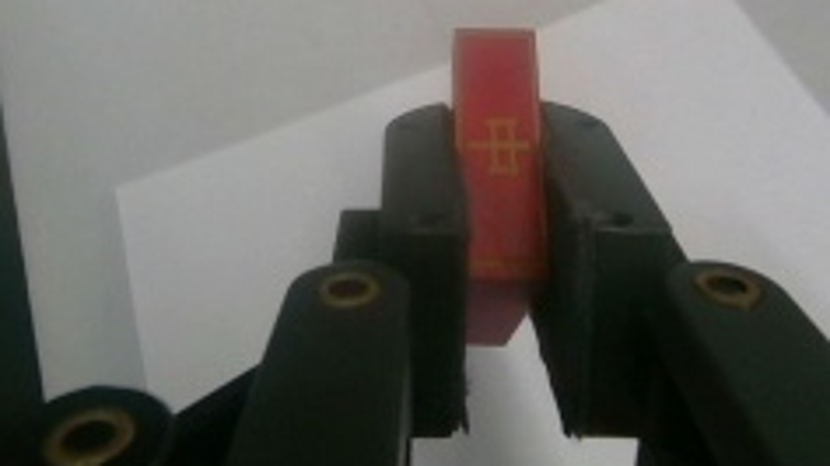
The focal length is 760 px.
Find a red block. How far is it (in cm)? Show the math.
Pixel: (499, 110)
Opposite edges: (492, 34), (510, 338)
Size in pixels = √((510 − 492)² + (338 − 34)²) = 305 px
Real size ≈ 4.2 cm
Distance from the camera = focal length × real size / size in pixels = 760 × 4.2 / 305 = 10.5 cm
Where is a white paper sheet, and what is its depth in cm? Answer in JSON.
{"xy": [775, 201], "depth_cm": 15.4}
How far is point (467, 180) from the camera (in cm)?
9.3
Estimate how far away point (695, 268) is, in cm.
7.4
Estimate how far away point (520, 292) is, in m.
0.089
